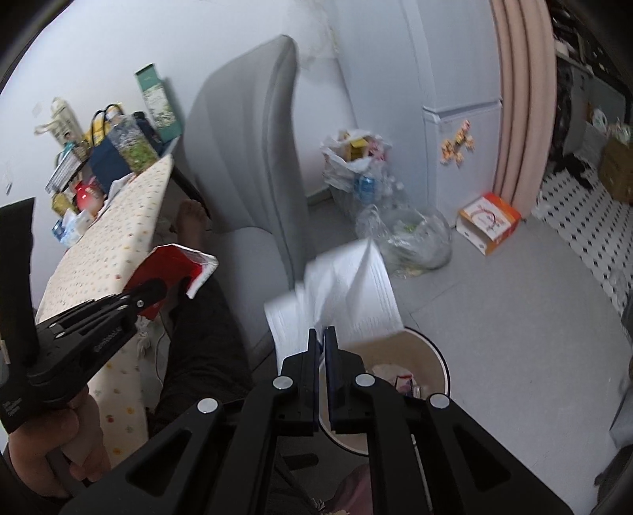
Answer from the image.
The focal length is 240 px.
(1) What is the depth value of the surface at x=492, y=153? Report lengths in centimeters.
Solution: 74.1 cm, roughly.
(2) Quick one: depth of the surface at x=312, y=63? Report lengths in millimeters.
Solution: Around 762 mm.
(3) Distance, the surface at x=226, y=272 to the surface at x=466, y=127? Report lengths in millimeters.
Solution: About 891 mm.
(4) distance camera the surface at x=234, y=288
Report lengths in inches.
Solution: The camera is 21.8 in from the surface at x=234, y=288.
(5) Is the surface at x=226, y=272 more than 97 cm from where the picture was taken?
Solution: no
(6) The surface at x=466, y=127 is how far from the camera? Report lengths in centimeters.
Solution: Its depth is about 60.5 cm.
